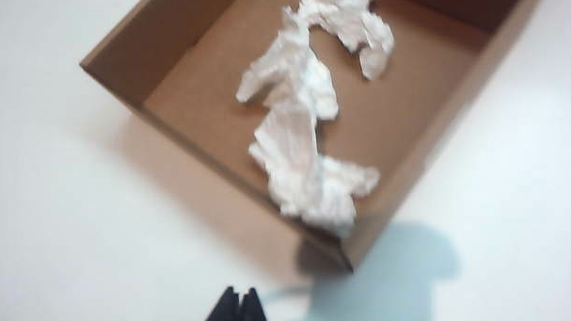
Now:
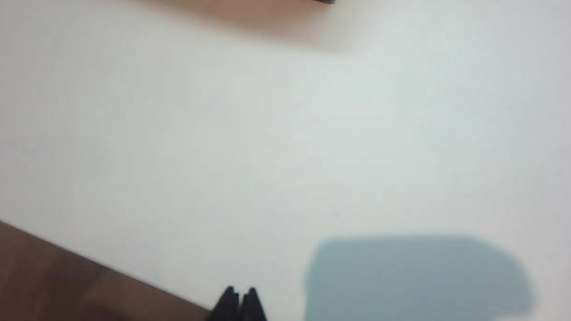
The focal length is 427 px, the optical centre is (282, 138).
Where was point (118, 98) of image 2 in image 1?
[128, 309]
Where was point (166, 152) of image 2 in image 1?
out of view
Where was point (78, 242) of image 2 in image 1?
out of view
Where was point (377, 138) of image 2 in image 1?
out of view
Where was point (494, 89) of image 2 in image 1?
out of view
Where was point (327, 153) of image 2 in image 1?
out of view
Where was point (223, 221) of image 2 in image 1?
out of view
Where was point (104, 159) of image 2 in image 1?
out of view
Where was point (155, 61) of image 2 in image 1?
[171, 278]
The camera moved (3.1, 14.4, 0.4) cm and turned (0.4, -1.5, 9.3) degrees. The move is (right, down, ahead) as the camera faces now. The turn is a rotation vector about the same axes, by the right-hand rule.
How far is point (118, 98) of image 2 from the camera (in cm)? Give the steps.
Match in image 1: (128, 309)
Lens distortion: small
Without the rotation = (128, 309) rotated by (-0.4, 1.5, -9.3) degrees = (170, 333)
Shift in y = 333 - 98 = 235 px
Pixels from centre = 333 - 138 = 195 px
Depth = (focal length * move down - pixels from centre * move ahead) / shift = (427 * 14.4 - 195 * 0.4) / 235 = (6148.8 - 78) / 235 = 6070.8 / 235 = 25.8 cm
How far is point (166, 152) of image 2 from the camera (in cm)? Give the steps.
Match in image 1: out of view, so can't triangulate
Depth by eye ≈ 23.4 cm
